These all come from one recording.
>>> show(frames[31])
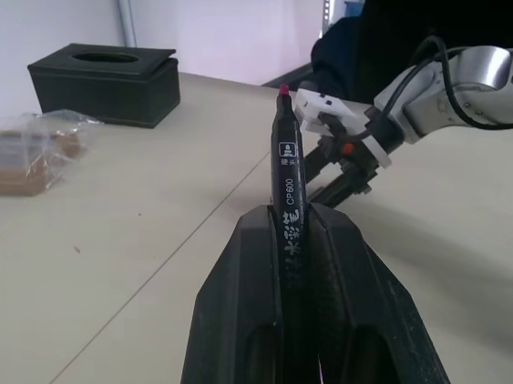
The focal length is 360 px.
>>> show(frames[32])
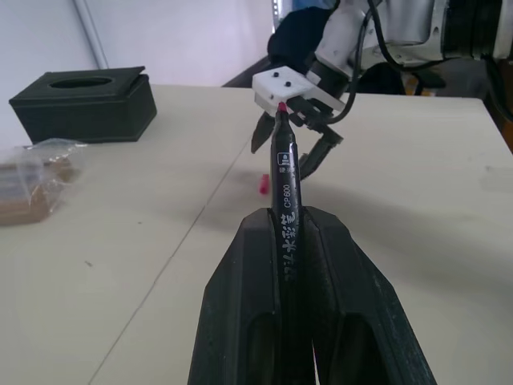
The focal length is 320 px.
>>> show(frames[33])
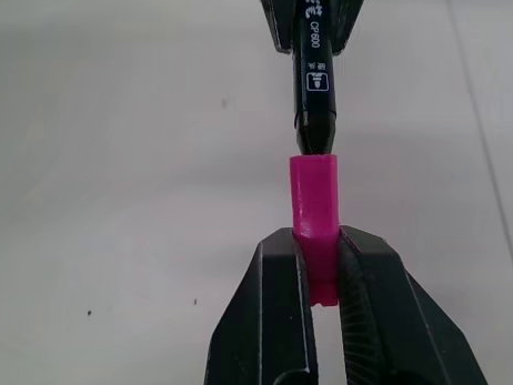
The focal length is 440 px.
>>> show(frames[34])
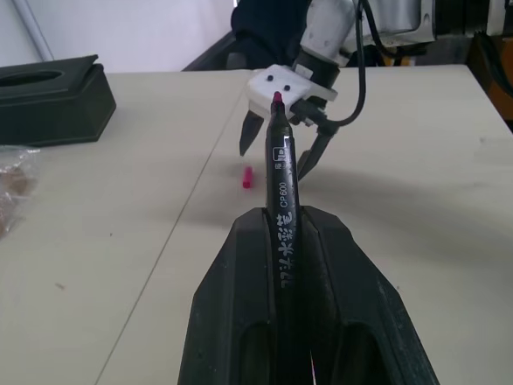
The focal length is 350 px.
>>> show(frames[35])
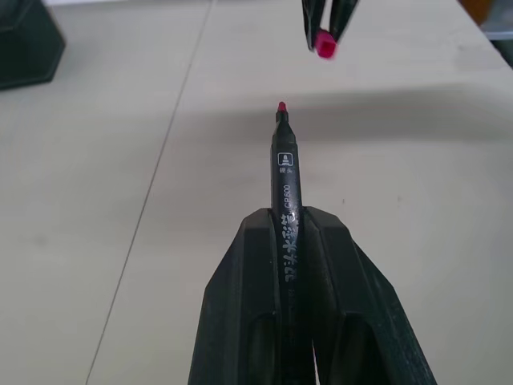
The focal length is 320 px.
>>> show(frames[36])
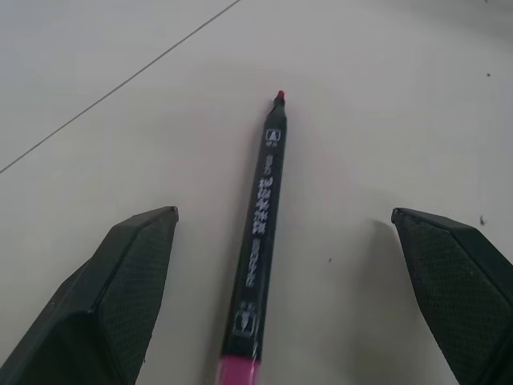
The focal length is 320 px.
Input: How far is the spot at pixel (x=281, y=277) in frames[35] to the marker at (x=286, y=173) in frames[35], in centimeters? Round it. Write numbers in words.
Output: Four centimetres.
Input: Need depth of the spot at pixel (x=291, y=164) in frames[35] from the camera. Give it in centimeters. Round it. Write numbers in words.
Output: Ten centimetres.
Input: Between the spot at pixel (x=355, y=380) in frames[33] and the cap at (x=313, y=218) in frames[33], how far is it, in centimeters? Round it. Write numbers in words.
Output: Four centimetres.
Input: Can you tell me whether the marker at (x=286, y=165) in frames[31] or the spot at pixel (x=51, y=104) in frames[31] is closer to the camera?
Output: The marker at (x=286, y=165) in frames[31].
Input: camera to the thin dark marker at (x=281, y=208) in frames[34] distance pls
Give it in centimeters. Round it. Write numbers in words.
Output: Nine centimetres.
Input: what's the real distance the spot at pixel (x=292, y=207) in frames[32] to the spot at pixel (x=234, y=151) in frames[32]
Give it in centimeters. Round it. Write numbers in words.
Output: Forty-two centimetres.
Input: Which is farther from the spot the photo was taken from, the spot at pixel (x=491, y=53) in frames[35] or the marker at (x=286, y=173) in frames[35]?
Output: The spot at pixel (x=491, y=53) in frames[35].
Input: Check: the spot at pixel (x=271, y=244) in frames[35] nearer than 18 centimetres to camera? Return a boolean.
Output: True
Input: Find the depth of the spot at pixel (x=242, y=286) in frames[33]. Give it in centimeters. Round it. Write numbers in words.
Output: Seven centimetres.
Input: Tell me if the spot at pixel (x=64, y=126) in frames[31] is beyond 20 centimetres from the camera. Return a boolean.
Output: True
